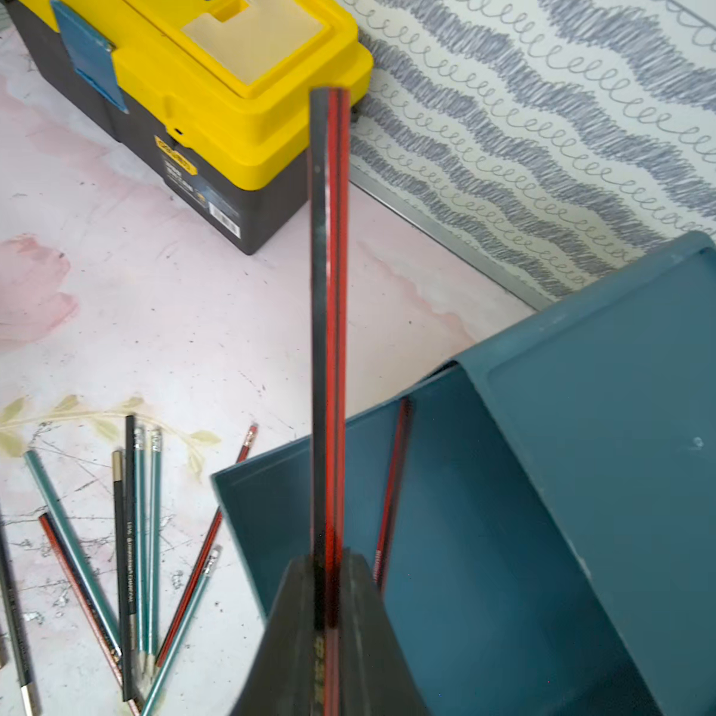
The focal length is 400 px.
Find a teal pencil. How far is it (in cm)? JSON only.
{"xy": [58, 515], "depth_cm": 33.7}
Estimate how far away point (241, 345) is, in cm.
41.8
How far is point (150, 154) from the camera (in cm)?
42.9
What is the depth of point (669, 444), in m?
0.206
